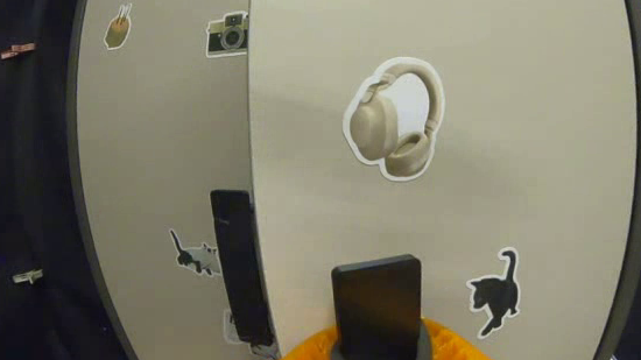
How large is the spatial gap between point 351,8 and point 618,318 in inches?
9.23

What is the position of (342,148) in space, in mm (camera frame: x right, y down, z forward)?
(8, -13, 137)

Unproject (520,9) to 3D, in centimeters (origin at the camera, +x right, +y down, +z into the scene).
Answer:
(8.2, -8.1, 12.5)

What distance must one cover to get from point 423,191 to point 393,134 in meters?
0.028

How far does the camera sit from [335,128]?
13.6 cm

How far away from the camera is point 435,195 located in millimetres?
140

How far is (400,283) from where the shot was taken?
0.122 meters

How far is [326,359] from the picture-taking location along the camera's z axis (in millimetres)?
112

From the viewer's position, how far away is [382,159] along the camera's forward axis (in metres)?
0.137

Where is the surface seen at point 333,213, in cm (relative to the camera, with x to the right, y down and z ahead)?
(0.5, 1.5, 14.1)

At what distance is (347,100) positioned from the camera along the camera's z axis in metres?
0.134

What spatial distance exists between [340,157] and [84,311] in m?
1.025

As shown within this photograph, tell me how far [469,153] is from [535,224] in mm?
48

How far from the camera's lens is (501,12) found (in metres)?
0.125

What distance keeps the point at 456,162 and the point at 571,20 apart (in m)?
0.093

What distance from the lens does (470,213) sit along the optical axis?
0.461 ft

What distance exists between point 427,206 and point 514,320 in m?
0.082

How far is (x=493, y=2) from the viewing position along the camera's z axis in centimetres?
12.5
